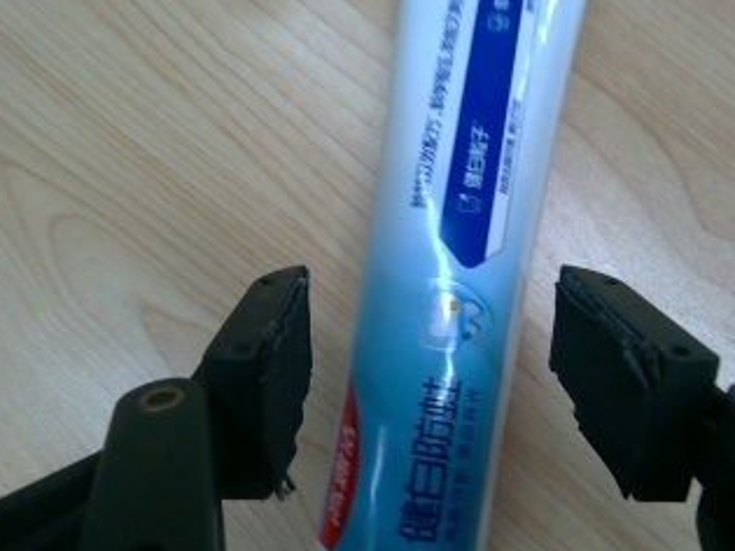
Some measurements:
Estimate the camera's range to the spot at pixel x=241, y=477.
2.9 in
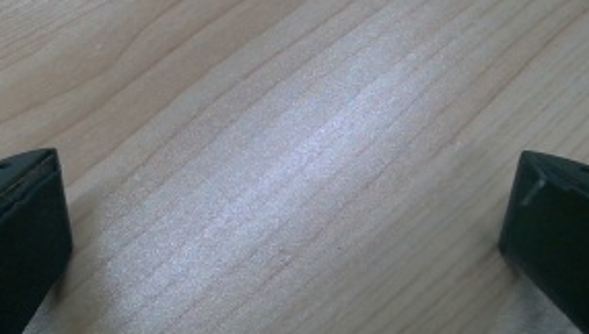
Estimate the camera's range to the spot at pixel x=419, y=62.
4.7 in
